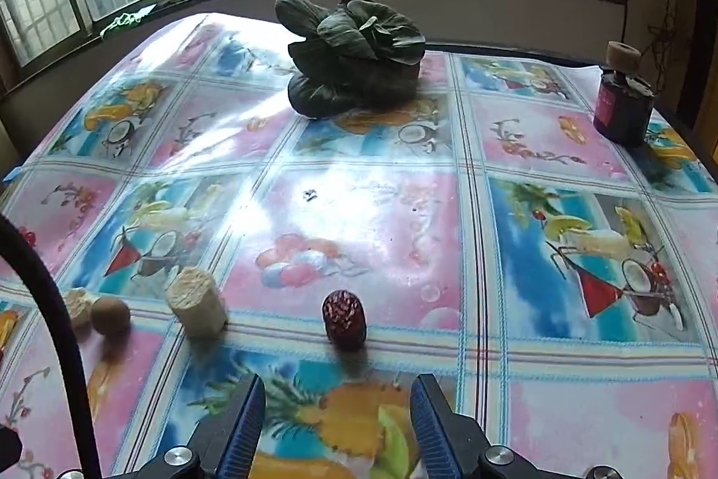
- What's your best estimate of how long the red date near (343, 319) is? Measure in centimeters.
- 2.8 cm
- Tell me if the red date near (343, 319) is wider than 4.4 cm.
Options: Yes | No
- No
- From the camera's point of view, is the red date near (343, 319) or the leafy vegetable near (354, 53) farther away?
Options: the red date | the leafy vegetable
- the leafy vegetable
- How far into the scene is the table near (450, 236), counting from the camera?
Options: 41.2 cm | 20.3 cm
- 20.3 cm
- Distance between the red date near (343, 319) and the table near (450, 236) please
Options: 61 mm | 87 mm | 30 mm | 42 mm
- 87 mm
